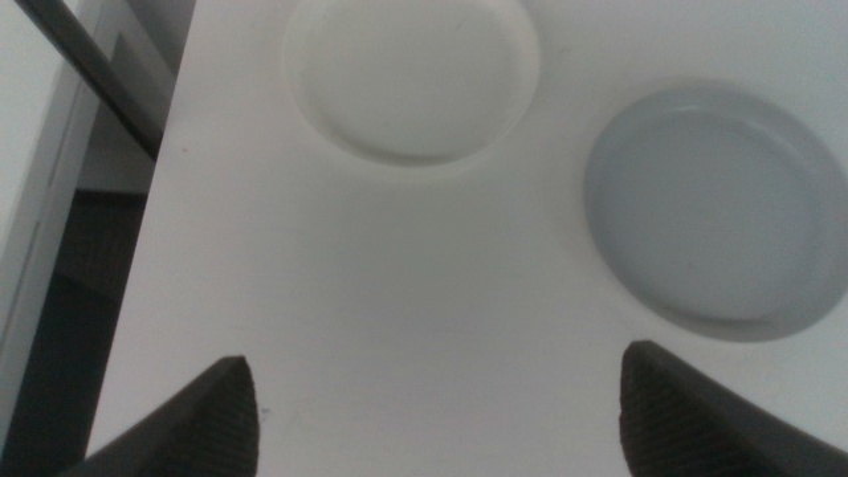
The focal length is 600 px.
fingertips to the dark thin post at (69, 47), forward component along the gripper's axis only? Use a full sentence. Measured along the approach axis, the fingertips are short of the dark thin post at (69, 47) by 10.6 inches.
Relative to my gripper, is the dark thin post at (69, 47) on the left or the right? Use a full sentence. From the hand's current position, the dark thin post at (69, 47) is to the left.
